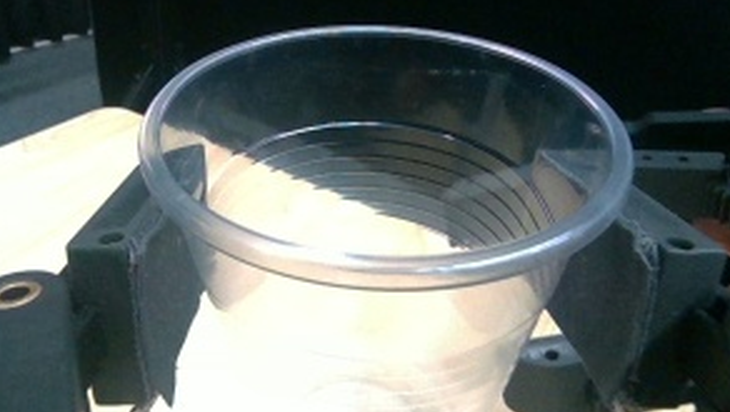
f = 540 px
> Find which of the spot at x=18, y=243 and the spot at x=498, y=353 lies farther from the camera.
spot at x=18, y=243
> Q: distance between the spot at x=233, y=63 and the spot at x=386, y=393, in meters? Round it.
0.06
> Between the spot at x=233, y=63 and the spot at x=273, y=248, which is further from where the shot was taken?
spot at x=233, y=63
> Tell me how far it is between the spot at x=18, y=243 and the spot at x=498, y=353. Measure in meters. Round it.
0.38
